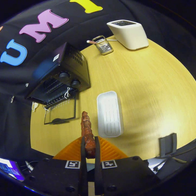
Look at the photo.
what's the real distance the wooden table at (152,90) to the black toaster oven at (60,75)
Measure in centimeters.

It's about 32.3 cm.

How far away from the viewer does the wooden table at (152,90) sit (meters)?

Roughly 0.275 m.

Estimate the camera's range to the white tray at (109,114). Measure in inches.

The white tray at (109,114) sits about 11.4 in away.

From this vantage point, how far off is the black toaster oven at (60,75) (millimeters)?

Close to 278 mm.

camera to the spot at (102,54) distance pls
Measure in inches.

The depth is 18.2 in.

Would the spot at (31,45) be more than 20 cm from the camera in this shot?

yes

